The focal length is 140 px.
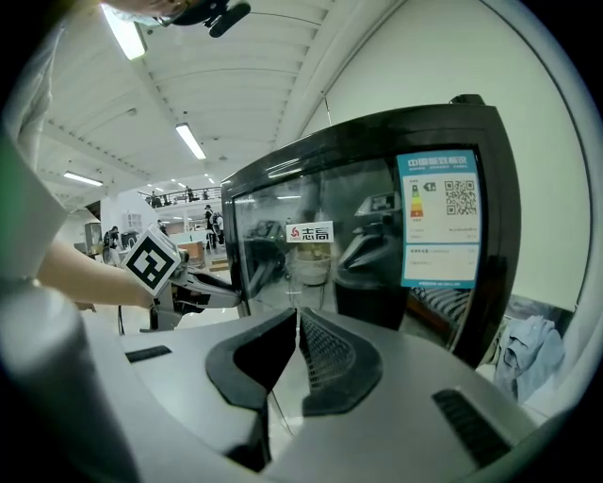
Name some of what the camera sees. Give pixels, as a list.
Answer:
- blue energy label (438, 220)

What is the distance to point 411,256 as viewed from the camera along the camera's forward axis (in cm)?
10.2

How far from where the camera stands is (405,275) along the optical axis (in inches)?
4.18

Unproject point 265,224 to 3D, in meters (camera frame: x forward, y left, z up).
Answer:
(0.191, 0.050, 0.020)

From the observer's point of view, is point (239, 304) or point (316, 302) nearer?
point (316, 302)

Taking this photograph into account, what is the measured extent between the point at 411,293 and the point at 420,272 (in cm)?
2.2

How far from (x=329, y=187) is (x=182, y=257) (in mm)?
259

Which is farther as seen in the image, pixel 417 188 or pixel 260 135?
pixel 260 135

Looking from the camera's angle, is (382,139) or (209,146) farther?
(209,146)

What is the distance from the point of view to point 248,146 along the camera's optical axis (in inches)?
113.03

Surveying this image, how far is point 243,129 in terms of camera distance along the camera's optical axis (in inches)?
88.51

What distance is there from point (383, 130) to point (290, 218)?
0.423ft

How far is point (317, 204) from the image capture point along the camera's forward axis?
0.471 feet

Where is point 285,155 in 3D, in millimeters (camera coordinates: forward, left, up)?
(150, 19, 96)

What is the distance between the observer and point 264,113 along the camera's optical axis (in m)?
1.933

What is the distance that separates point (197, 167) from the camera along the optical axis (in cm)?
312.7

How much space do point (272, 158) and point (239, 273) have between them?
192mm

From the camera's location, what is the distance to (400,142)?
91 mm
